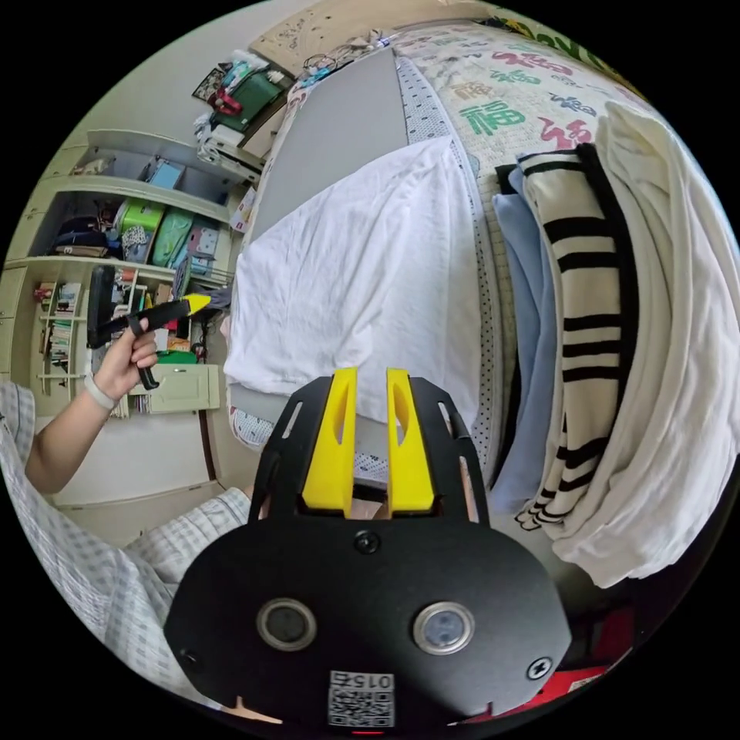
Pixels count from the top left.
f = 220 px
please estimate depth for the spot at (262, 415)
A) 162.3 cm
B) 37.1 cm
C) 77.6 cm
B)
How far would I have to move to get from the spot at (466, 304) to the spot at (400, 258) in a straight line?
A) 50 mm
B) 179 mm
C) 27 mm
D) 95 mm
D)
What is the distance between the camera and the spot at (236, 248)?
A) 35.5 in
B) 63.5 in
B)
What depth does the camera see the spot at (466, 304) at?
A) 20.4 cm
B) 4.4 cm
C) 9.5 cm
A)
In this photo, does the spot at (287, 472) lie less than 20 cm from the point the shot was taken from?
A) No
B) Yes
B)
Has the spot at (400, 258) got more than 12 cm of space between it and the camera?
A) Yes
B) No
A)
